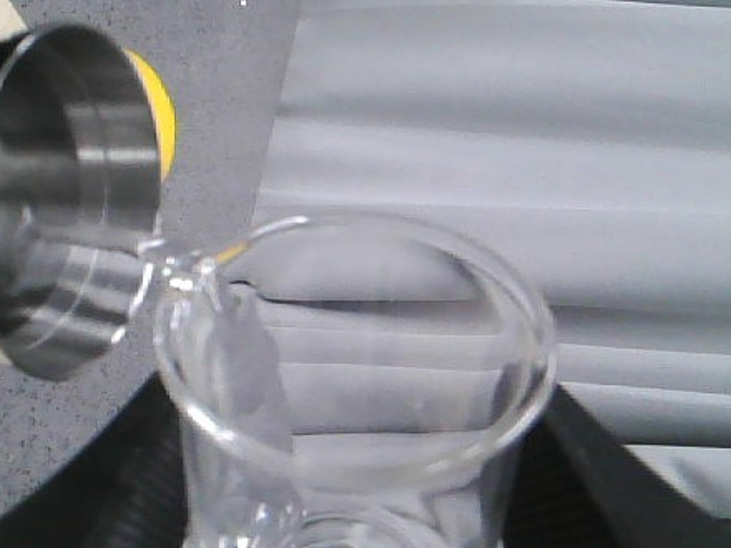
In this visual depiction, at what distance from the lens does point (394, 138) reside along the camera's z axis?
29.90 inches

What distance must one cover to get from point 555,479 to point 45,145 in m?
0.08

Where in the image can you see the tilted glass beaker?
(351,394)

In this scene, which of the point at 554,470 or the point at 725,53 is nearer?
the point at 554,470

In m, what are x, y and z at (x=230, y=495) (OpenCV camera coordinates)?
(-0.015, 0.025, 0.094)

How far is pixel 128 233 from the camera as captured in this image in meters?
0.12

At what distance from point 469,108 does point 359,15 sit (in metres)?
0.15

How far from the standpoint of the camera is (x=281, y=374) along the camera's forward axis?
0.12 m

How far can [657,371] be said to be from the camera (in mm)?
596

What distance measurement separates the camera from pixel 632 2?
74.6cm

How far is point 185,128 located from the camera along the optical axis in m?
0.55

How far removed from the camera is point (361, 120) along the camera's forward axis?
2.531 ft

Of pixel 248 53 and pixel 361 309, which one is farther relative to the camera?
pixel 248 53

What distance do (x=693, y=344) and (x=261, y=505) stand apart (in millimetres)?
620

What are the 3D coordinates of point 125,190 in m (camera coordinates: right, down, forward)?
(-0.037, -0.013, 0.123)

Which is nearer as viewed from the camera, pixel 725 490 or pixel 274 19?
pixel 725 490

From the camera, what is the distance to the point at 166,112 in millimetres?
319

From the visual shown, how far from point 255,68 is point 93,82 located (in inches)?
23.29
